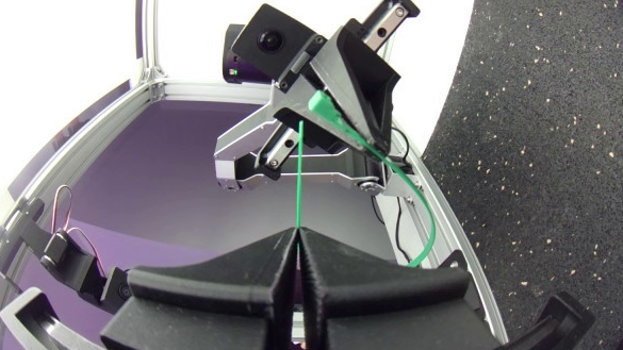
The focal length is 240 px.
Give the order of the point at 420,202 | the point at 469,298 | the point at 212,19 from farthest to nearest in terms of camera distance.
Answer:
the point at 212,19 → the point at 420,202 → the point at 469,298

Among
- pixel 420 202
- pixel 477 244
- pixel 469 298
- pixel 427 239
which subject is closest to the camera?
pixel 469 298

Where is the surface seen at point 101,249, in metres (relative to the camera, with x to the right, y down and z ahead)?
(-1.360, 0.504, 1.080)

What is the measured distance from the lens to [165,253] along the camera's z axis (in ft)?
3.920

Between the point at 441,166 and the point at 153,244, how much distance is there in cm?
150.4

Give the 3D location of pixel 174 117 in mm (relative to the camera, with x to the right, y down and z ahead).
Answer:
(-1191, -497, 1822)

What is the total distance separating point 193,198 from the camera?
56.32 inches

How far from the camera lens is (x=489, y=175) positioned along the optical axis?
0.920 feet

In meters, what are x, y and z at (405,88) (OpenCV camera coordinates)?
(0.245, -0.221, 0.567)

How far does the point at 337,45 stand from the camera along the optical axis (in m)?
0.134

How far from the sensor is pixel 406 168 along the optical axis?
45.8cm

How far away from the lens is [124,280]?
0.596 ft

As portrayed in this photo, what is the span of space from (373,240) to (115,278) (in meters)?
1.458

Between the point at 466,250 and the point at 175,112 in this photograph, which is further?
the point at 175,112

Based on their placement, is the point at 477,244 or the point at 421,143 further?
the point at 421,143

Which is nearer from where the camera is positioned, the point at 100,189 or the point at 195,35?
the point at 195,35

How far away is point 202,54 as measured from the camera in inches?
25.57

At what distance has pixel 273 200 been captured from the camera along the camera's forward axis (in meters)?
1.525

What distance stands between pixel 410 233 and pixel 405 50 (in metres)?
0.468

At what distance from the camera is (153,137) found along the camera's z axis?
1649mm

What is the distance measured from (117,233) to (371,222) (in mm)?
1679

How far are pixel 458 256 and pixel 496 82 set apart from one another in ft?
0.854

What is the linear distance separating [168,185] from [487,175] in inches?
66.22
